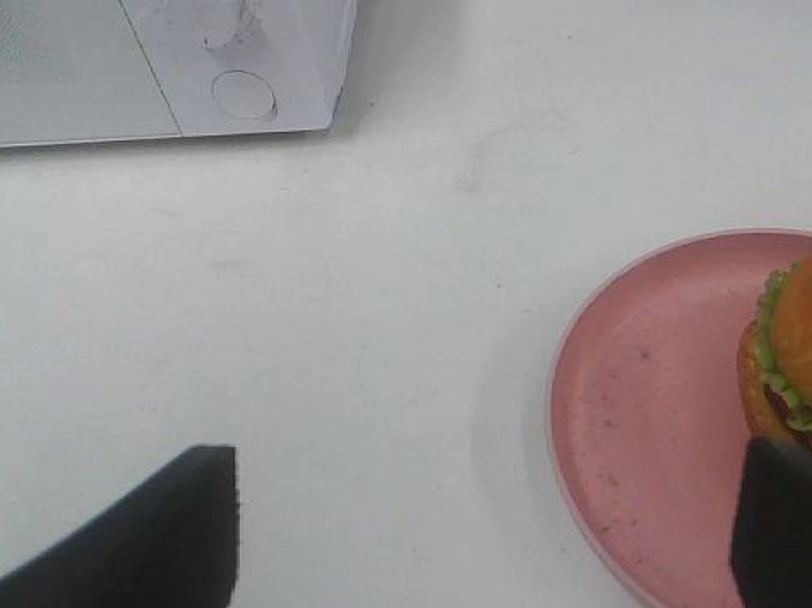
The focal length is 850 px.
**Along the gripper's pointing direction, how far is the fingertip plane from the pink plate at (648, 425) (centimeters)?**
23.9 centimeters

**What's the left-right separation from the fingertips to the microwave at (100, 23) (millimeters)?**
202 millimeters to the left

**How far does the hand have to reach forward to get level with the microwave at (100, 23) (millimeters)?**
393 millimeters

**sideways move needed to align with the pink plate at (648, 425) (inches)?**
3.1 inches to the right

